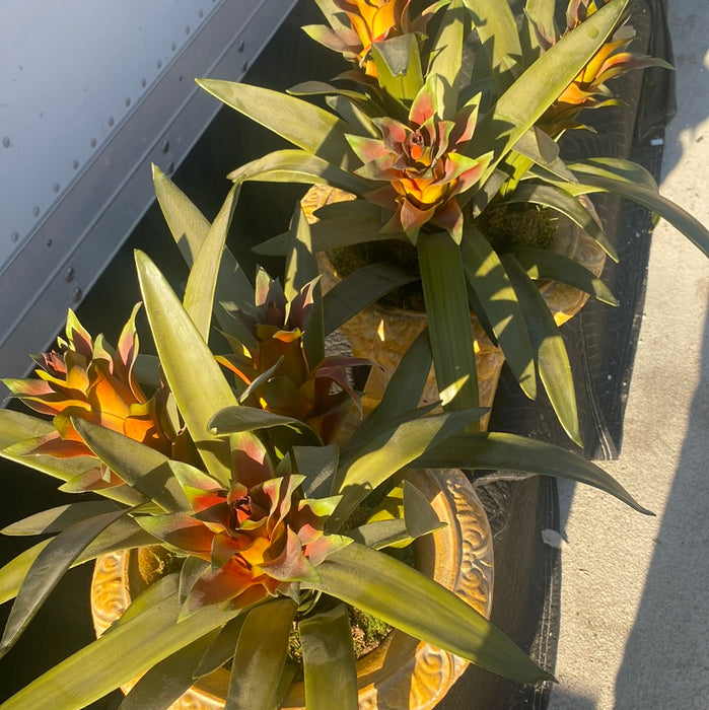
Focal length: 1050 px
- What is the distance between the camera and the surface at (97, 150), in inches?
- Depth: 51.4 inches.
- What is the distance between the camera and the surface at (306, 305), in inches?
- Depth: 37.5 inches.
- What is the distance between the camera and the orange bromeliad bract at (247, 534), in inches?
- Depth: 32.4 inches.
